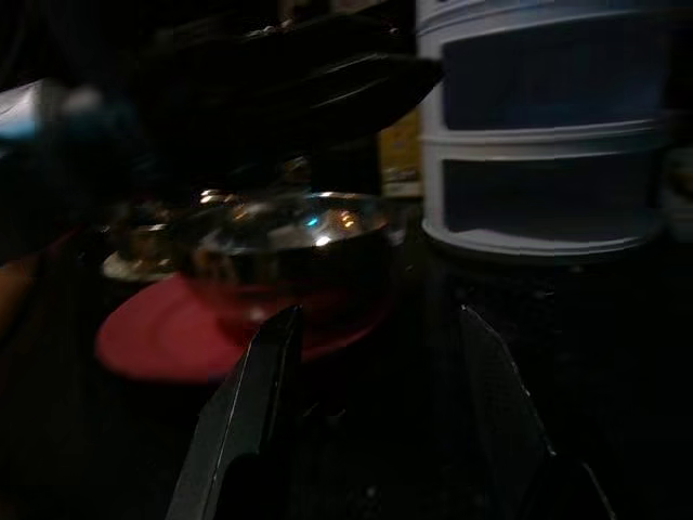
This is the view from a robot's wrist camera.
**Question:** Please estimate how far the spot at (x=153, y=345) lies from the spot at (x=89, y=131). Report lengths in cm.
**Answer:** around 17 cm

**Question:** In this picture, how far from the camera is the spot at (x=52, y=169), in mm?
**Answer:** around 166 mm

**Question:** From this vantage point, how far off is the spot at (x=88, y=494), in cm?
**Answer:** around 19 cm

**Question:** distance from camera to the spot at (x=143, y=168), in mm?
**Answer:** around 175 mm

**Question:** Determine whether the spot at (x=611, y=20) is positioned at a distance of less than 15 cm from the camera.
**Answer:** no

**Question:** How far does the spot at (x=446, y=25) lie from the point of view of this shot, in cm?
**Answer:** around 38 cm

